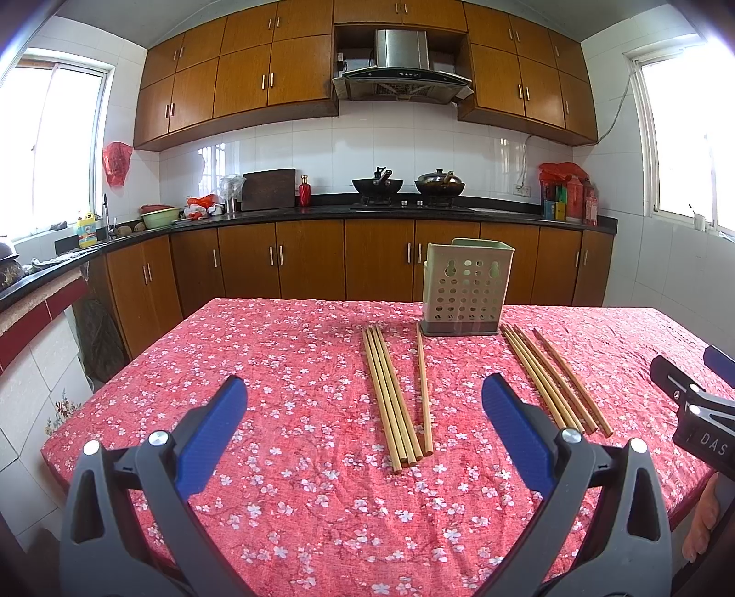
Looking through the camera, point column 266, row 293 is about 162.4 centimeters away.
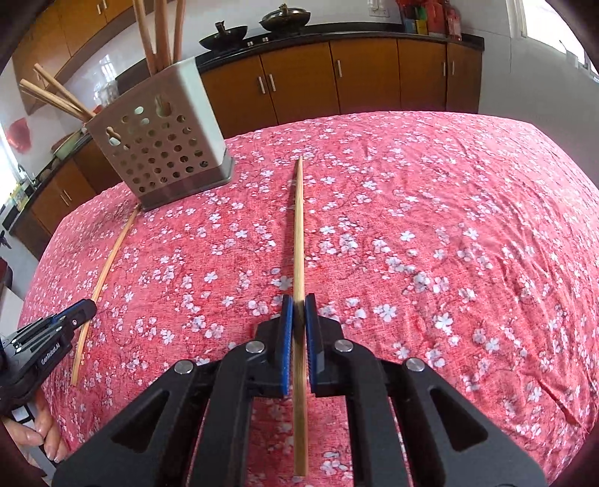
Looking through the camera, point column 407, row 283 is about 13.4 centimeters away.
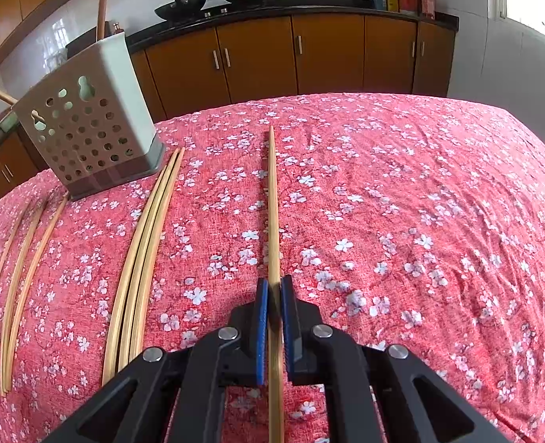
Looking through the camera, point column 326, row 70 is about 117.7 centimeters away.
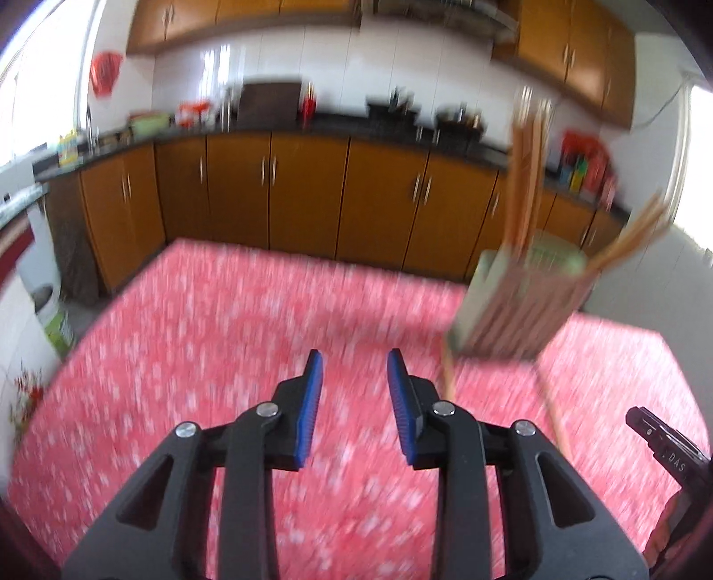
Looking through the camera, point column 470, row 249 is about 145.7 centimeters away.
